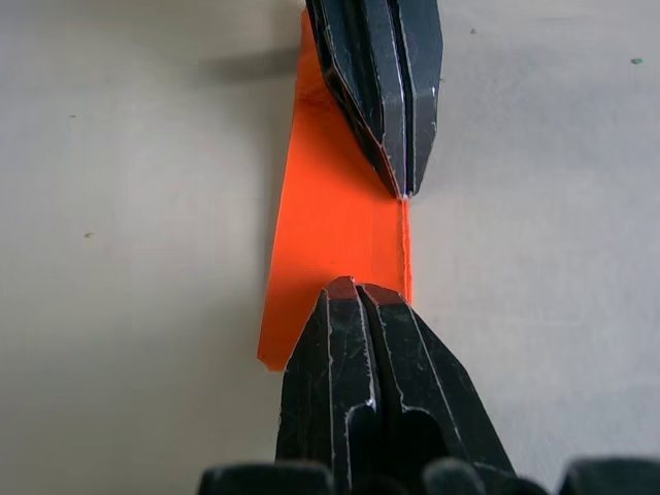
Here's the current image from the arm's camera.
Which is the far one, the surface at <536, 436> or the surface at <249, 75>?
The surface at <249, 75>
I'm wondering how far the surface at <80, 216> is from the surface at <471, 309>.
120 millimeters
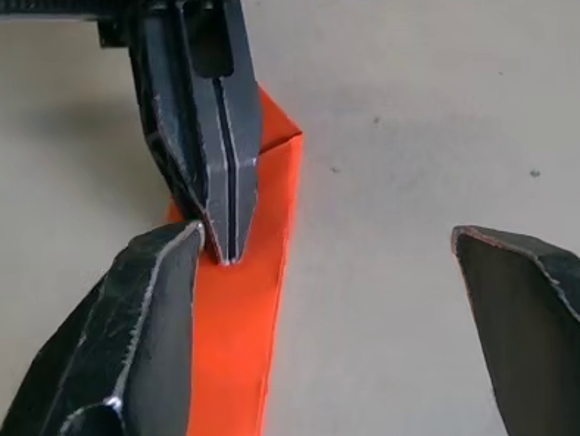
Which is the far one, the surface at <346, 142> or the surface at <245, 105>?
The surface at <346, 142>
I'm wondering how far the surface at <382, 295> is from the surface at <299, 153>.
54 millimeters
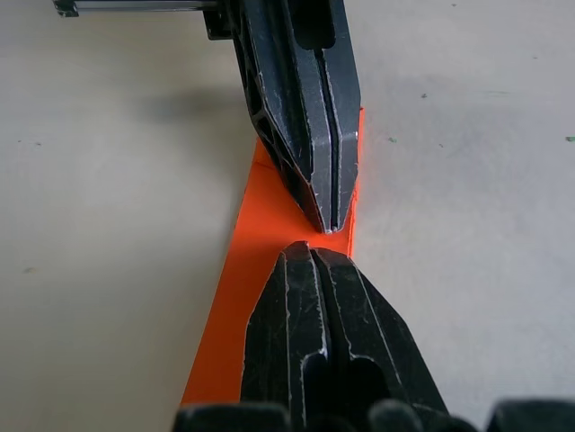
Which is the far one, the surface at <493, 165> or the surface at <74, 283>?
The surface at <493, 165>
I'm wondering how far the surface at <98, 131> is from the surface at <207, 399>.
95 millimeters
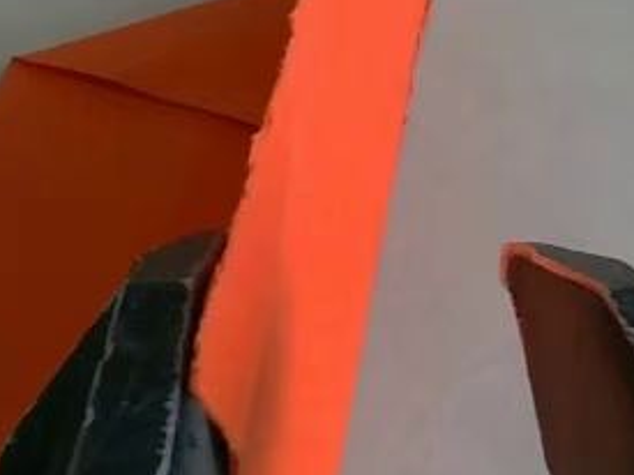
Which is the far one, the surface at <598, 287> or the surface at <469, 222>?
The surface at <469, 222>
I'm wondering how far the surface at <469, 222> is from the surface at <125, 79>.
67 millimeters
